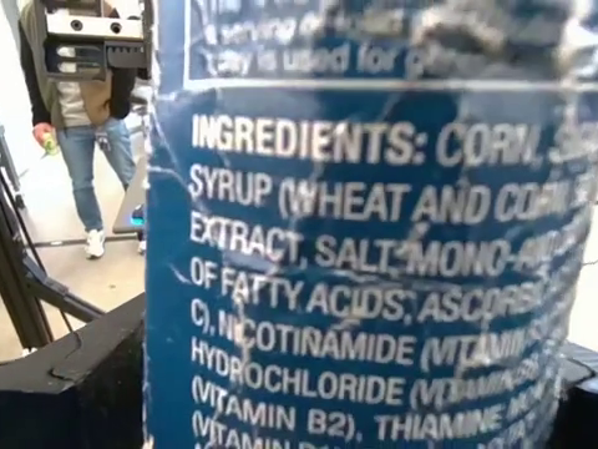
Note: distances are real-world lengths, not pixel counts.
The spot at <80, 352> lies at a distance from the spot at <248, 99> of about 5.0 centimeters.
The segment joining the spot at <373, 358> and the spot at <157, 419> has a length of 3.5 centimeters.
The spot at <373, 358> lies at roughly 5.2 centimeters from the camera.
